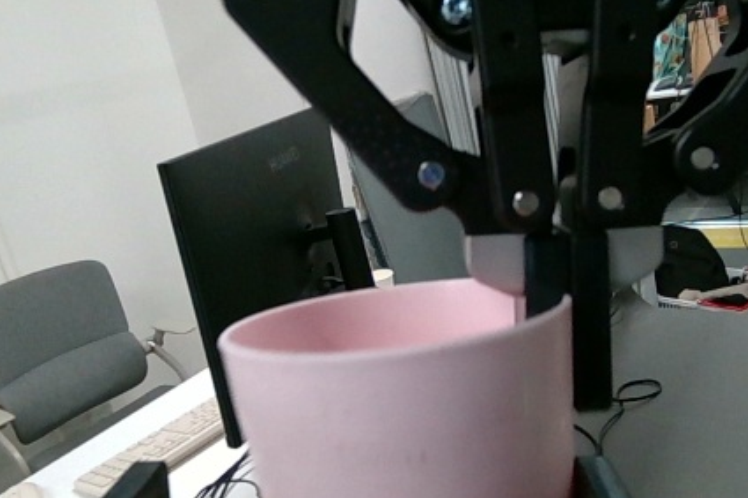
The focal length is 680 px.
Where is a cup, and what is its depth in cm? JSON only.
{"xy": [403, 412], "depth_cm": 11.3}
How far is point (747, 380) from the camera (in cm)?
90.8
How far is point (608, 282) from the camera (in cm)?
14.0
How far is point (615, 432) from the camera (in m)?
0.861
